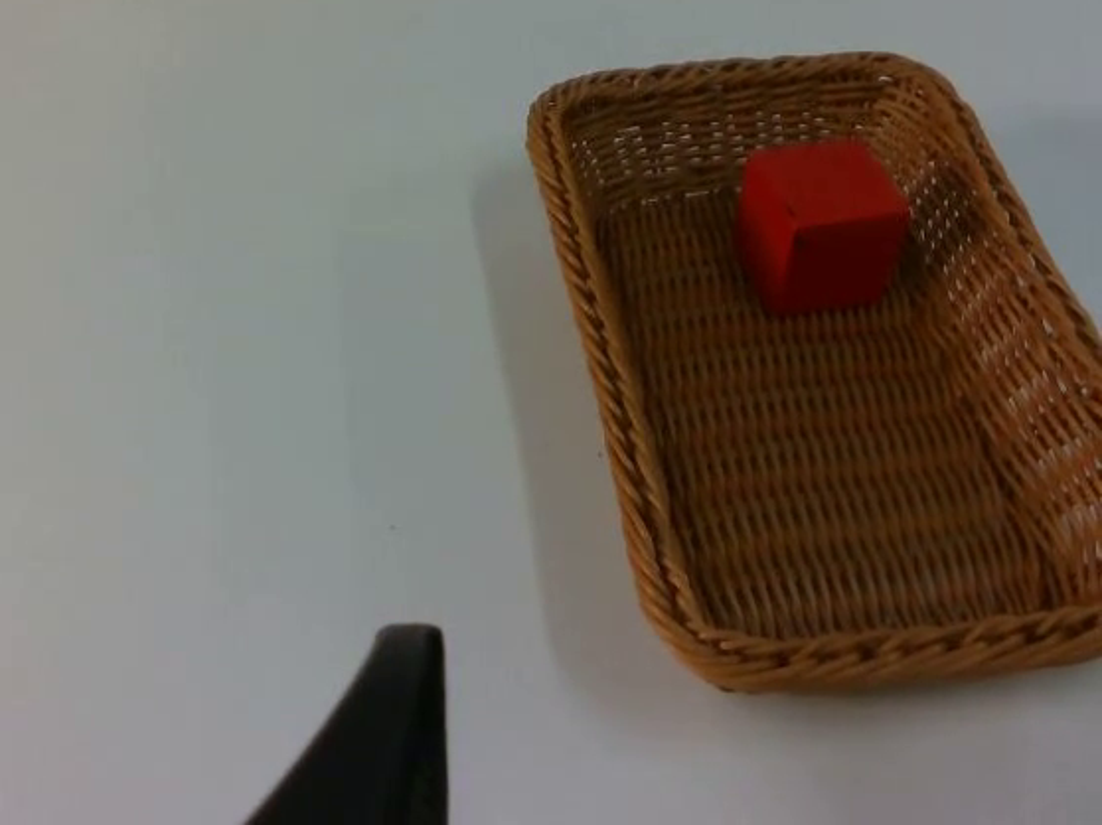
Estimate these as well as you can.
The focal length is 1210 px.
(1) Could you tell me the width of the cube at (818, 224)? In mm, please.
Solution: 69mm
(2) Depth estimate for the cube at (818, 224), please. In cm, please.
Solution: 47.3cm
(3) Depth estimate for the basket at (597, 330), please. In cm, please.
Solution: 44.6cm
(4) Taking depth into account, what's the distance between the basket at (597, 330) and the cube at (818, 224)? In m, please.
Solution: 0.102m
